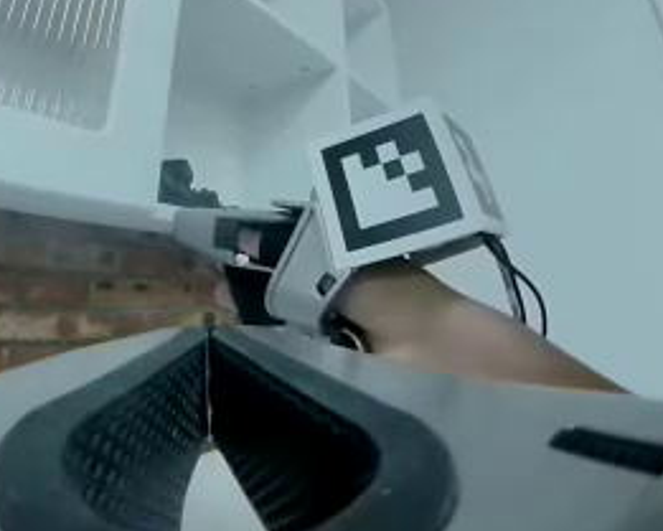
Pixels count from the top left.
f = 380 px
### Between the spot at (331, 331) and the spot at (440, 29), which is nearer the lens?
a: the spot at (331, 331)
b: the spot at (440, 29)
a

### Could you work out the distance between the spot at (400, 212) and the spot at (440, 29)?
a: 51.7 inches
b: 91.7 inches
a

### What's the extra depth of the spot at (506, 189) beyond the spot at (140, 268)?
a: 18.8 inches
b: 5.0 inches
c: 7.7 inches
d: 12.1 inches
a

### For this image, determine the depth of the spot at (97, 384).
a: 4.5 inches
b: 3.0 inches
b

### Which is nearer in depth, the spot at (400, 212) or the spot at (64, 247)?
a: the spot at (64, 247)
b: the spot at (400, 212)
b

